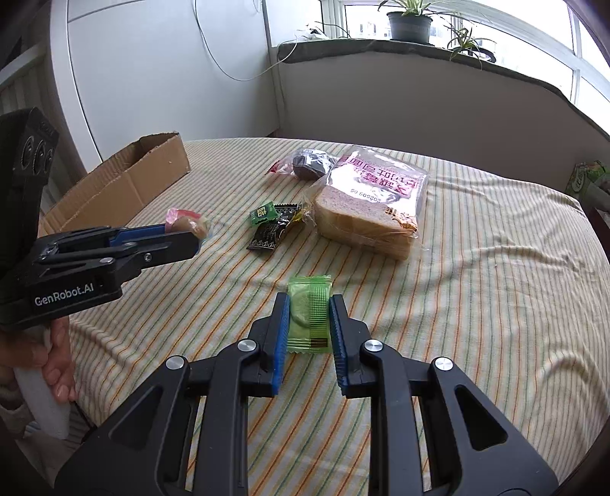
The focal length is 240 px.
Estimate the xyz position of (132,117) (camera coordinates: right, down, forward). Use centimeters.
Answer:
(-33.8, -24.0, 31.3)

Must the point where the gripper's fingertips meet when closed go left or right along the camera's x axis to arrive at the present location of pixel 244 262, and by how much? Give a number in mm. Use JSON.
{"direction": "left", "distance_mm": 49}

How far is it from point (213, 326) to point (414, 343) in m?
0.127

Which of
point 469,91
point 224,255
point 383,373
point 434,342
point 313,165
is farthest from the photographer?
point 469,91

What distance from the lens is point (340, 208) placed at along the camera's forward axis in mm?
159

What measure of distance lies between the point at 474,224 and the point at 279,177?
21.8 cm

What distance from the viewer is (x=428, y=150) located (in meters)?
0.607

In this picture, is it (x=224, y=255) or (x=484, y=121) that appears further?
(x=484, y=121)

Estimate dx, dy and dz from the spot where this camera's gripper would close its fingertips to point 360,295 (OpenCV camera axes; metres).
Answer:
(0.034, -0.001, 0.019)

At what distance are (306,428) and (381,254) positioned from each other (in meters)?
0.128

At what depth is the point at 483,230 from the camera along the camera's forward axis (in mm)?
176

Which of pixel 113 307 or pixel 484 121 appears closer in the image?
pixel 113 307

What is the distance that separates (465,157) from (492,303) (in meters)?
0.630

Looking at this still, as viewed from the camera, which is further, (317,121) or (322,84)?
(317,121)

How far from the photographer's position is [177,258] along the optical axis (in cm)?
13.0

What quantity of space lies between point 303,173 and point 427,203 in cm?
13.4

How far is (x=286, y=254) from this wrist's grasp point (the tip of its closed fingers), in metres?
0.060

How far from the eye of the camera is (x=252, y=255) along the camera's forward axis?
0.598 feet

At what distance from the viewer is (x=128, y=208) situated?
232 mm

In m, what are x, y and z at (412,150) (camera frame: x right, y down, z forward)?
(0.328, -0.279, 0.635)

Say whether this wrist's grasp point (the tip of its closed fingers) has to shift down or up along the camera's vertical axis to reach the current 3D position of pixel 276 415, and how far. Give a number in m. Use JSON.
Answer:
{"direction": "down", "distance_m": 0.055}

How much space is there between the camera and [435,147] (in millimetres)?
590

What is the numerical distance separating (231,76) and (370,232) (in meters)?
0.621

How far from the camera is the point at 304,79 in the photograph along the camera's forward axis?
622 millimetres

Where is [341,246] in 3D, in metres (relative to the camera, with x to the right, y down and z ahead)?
(0.027, 0.004, 0.183)

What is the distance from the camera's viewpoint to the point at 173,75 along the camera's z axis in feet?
1.167

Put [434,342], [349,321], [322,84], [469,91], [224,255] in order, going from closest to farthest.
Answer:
[349,321] < [434,342] < [224,255] < [469,91] < [322,84]
